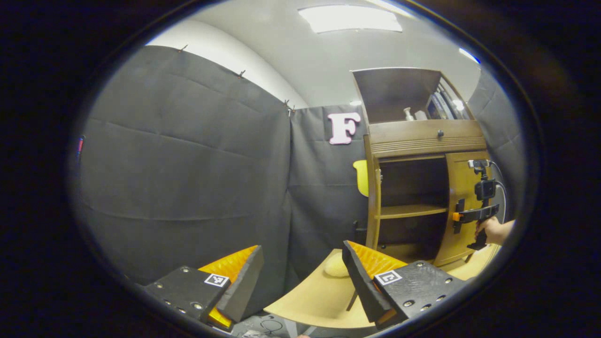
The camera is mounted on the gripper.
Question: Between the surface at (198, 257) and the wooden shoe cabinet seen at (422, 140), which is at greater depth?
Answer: The surface at (198, 257).

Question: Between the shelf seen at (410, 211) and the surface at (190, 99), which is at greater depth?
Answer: The surface at (190, 99).

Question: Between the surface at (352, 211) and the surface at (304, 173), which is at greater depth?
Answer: The surface at (304, 173).

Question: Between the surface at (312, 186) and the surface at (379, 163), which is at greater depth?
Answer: The surface at (312, 186).

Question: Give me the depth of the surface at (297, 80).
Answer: Approx. 2529 mm.

